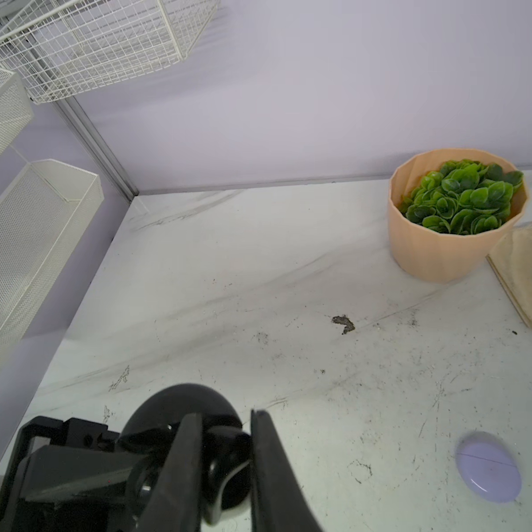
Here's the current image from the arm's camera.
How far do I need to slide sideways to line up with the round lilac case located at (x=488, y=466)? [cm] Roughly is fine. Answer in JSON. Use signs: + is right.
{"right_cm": 26}
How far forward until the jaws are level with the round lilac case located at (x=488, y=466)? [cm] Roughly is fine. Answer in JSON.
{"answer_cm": 11}
